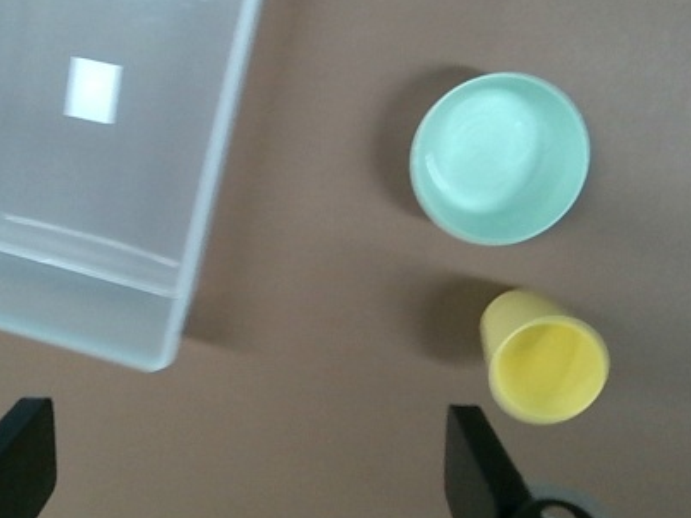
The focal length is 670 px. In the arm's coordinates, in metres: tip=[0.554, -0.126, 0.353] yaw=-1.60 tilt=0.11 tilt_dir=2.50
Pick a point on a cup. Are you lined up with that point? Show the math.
Cup: pixel (546, 357)
Spot straight below the gripper: (309, 186)
Error right in the picture ≈ 0.178 m
Error up in the picture ≈ -0.129 m
Picture right, in the arm's axes = (cos(yaw), sin(yaw)) = (cos(-1.60), sin(-1.60)) = (-0.029, -1.000)
Picture up, in the arm's axes = (-sin(yaw), cos(yaw)) = (1.000, -0.029)
Move = error right × picture right + error up × picture up = 0.178 × (-0.029, -1.000) + (-0.129) × (1.000, -0.029) = (-0.134, -0.174) m
Target = tip + move = (0.554, -0.126) + (-0.134, -0.174) = (0.420, -0.300) m
Distance to move = √((-0.134)² + (-0.174)²) = 0.220 m
Lined up (within 0.02 m)? 0.220 ≥ 0.02, so no
